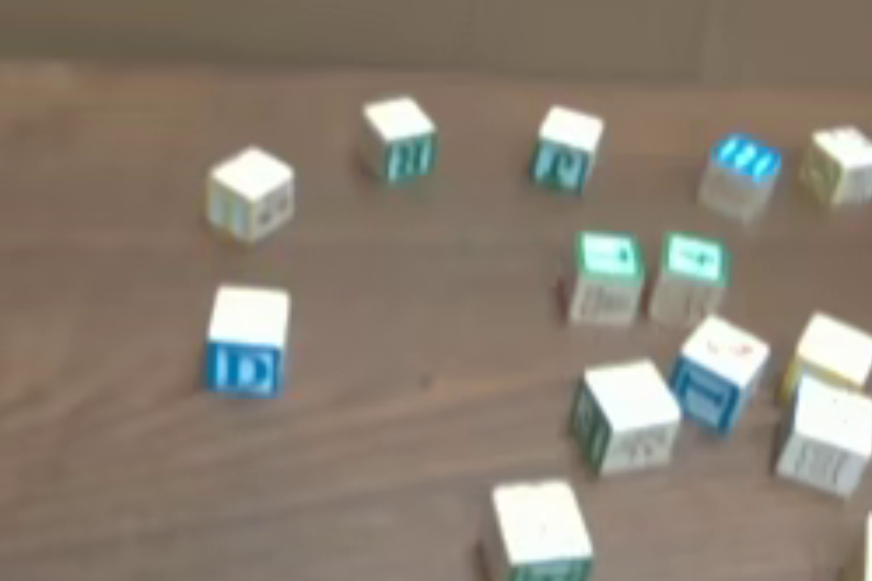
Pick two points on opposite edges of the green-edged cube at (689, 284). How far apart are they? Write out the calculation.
True size: about 3.9 cm
Endpoints: (682, 323), (699, 240)
Apparent size = sqrt((699 - 682)^2 + (323 - 240)^2) = 85 px
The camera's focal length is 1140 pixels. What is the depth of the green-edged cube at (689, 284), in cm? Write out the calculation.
Depth = focal length * true size / apparent size = 1140 * 3.9 / 85 = 52.3 cm
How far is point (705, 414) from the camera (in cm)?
47.9
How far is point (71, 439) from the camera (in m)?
0.440
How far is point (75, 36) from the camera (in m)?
0.674
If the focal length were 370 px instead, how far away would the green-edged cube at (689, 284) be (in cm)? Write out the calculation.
Depth = focal length * true size / apparent size = 370 * 3.9 / 85 = 17.0 cm
